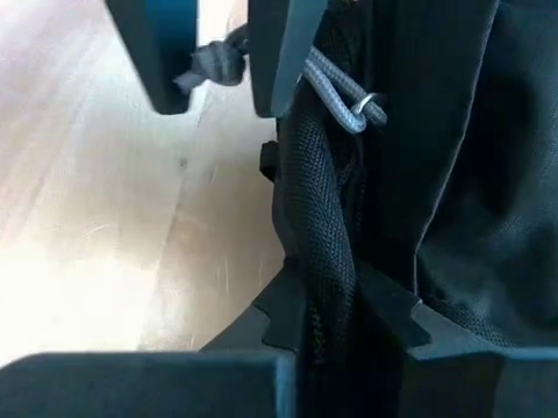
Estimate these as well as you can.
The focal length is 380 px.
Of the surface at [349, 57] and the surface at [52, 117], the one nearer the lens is the surface at [349, 57].
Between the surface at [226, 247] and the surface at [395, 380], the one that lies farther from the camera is the surface at [226, 247].
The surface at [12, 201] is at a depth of 12.0 cm.
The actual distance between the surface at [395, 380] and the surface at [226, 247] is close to 9.0 cm.
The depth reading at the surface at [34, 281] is 11.4 cm.
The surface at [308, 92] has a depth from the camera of 9.8 cm.
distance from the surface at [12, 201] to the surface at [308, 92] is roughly 9.9 cm
